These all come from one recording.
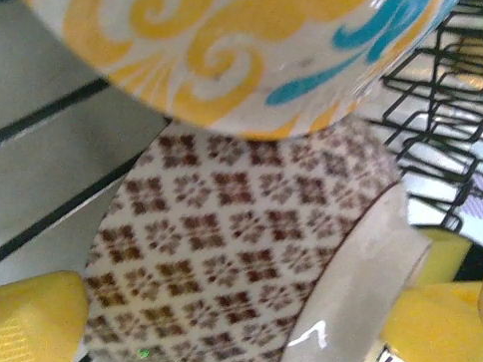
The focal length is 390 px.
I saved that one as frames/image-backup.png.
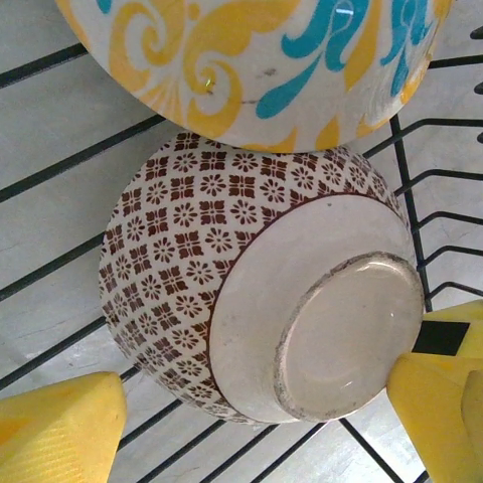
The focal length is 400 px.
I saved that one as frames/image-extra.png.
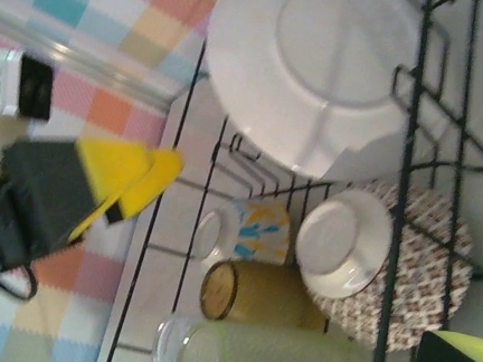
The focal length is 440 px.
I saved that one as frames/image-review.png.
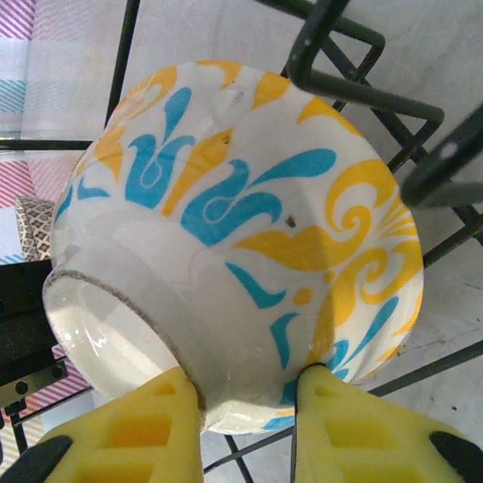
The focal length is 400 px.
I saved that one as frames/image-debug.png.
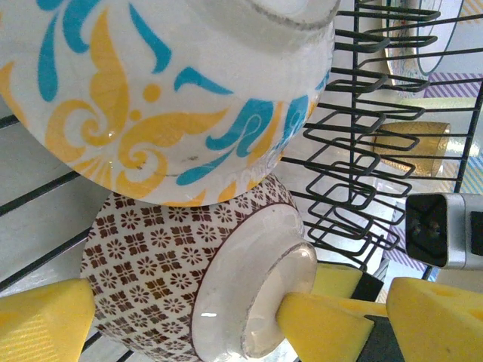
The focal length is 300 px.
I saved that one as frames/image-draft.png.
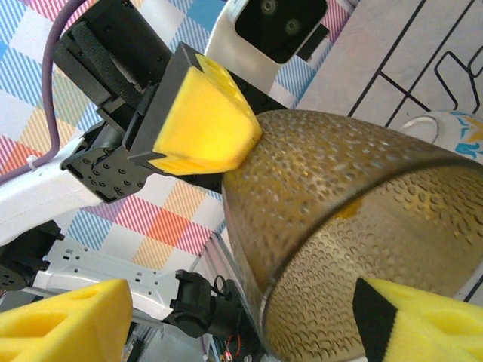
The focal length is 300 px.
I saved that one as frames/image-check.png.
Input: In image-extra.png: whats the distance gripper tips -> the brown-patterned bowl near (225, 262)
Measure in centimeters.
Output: ~3 cm
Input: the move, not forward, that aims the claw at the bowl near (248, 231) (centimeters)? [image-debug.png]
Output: Left: 0 cm, up: 4 cm
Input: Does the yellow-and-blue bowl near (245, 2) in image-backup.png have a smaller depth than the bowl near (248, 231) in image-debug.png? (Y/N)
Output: Y
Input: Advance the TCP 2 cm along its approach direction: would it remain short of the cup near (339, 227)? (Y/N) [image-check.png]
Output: Y
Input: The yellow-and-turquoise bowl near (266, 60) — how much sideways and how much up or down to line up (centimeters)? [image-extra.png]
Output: Left: 1 cm, up: 7 cm
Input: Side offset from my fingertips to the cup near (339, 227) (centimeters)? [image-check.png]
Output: Right: 4 cm
